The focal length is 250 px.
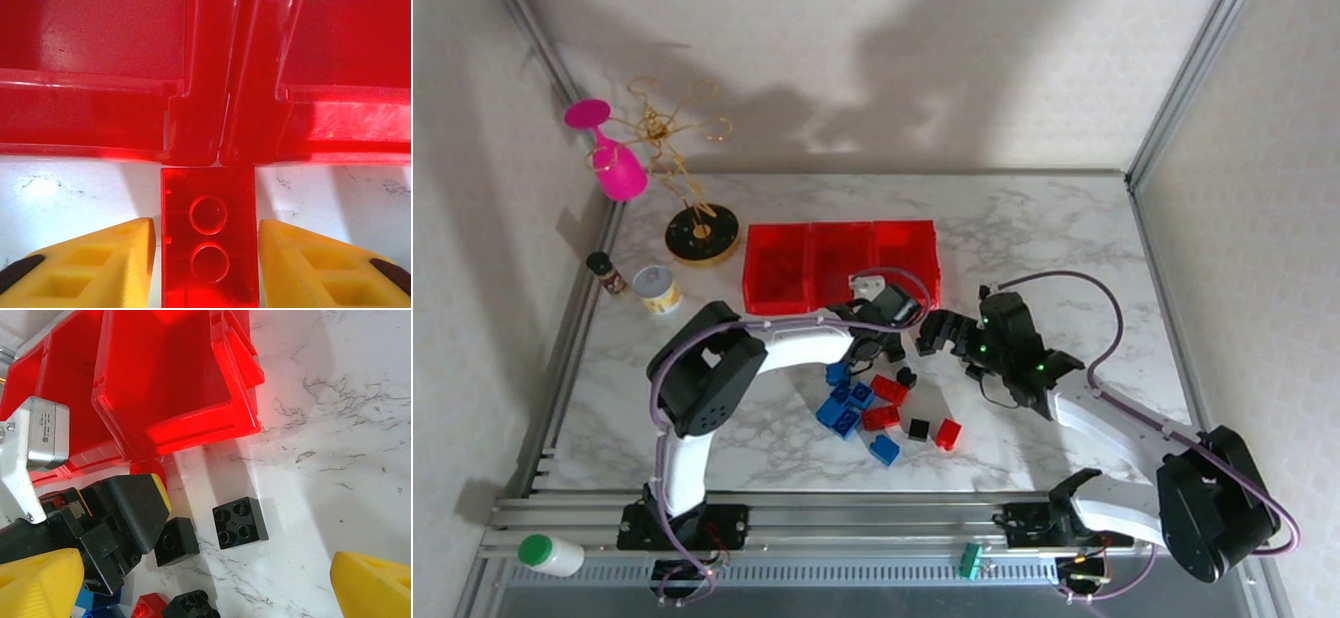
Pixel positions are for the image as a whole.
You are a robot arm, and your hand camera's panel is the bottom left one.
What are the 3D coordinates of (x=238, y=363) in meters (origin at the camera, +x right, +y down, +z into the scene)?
(0.023, -0.071, 0.175)

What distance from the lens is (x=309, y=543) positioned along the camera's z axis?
0.556 ft

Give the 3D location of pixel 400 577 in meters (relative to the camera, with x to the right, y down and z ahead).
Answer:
(0.054, 0.031, 0.070)

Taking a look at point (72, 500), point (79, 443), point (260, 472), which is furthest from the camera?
point (79, 443)

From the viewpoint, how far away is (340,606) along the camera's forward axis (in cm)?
8.8

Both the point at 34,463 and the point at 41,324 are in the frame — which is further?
the point at 41,324

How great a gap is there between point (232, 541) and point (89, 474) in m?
0.233

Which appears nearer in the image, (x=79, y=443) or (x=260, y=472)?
(x=260, y=472)

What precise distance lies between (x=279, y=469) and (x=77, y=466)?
8.90 inches

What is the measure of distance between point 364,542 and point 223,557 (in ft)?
0.327

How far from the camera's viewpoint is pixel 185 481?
0.241 meters

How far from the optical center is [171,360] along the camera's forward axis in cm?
28.4

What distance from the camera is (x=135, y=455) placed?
0.237 metres

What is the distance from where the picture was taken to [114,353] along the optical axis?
0.222 metres

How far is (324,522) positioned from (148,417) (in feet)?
0.576

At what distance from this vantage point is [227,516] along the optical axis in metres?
0.184

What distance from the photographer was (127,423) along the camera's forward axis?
0.220m
